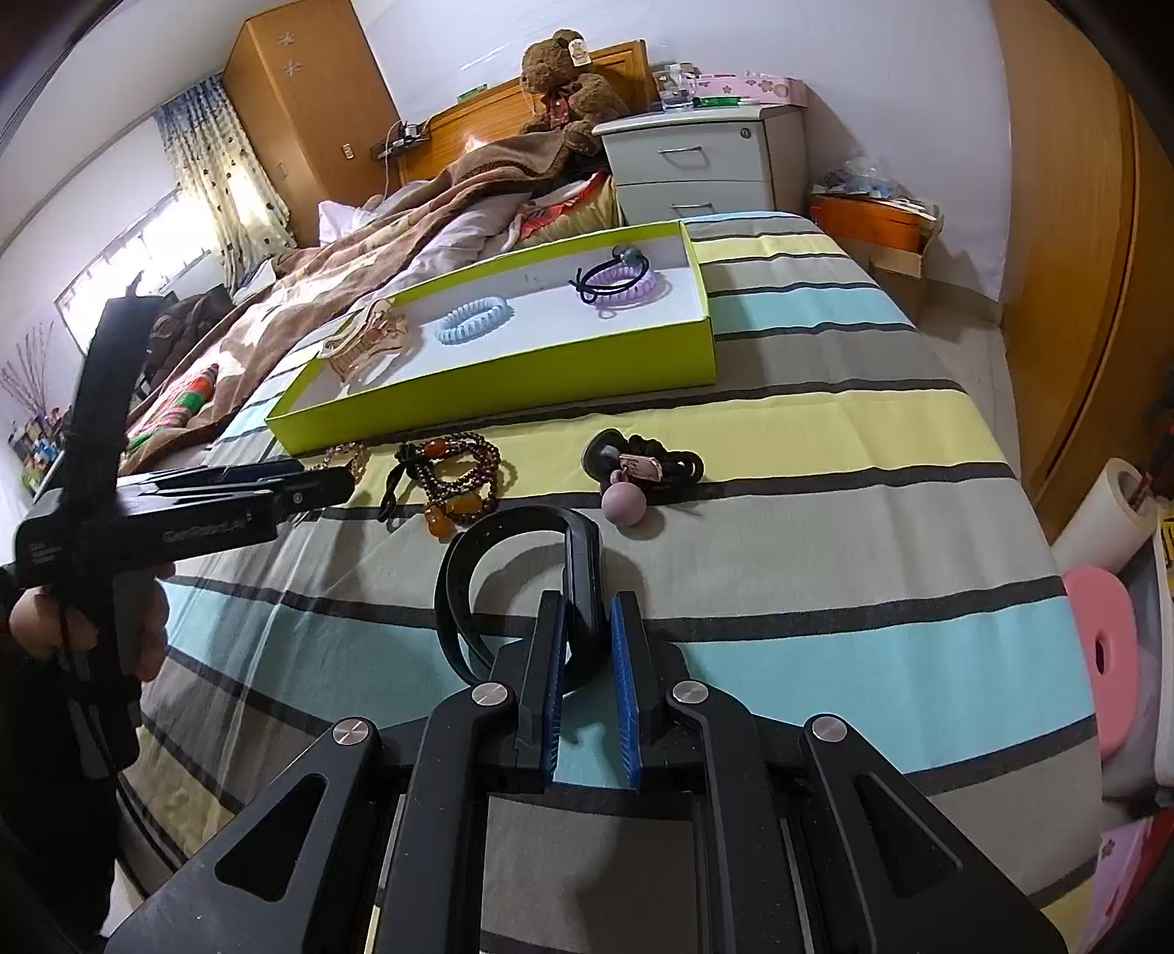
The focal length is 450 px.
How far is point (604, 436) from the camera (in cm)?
16.1
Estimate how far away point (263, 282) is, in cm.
184.7
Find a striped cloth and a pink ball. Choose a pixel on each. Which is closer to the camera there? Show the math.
Striped cloth: pixel (858, 558), depth ~ 12.3 cm
Pink ball: pixel (625, 505), depth ~ 15.0 cm
Comparison: 12.3 < 15.0
Closer: striped cloth
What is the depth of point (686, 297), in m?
0.248
